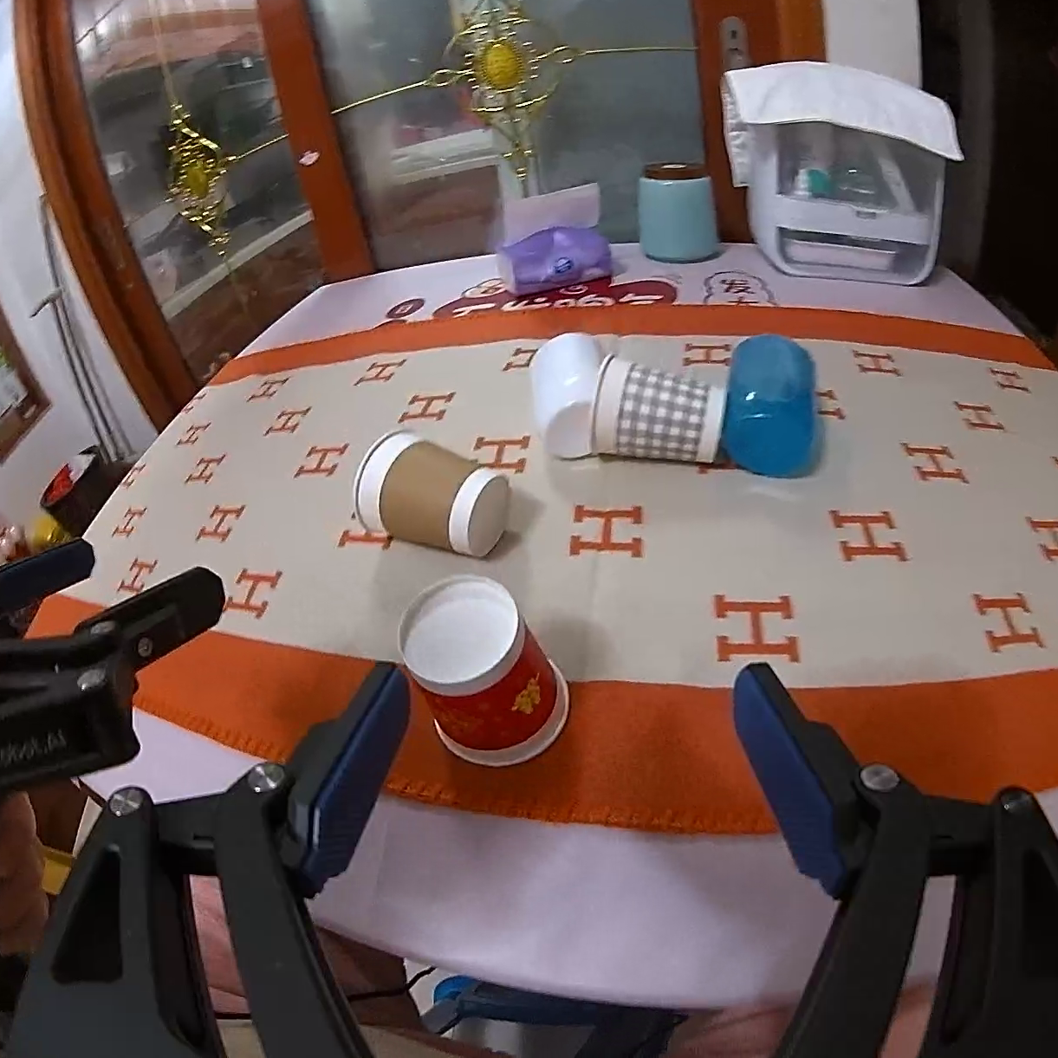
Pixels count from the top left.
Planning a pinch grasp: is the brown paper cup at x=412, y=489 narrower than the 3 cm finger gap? Nope.
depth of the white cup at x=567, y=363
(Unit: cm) 37.8 cm.
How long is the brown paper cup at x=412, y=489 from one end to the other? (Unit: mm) 99 mm.
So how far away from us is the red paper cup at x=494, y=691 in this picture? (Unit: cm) 20.4 cm.
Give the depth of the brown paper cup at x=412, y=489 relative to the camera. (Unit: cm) 31.0 cm.
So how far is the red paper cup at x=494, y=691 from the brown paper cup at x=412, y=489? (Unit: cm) 15.2 cm.
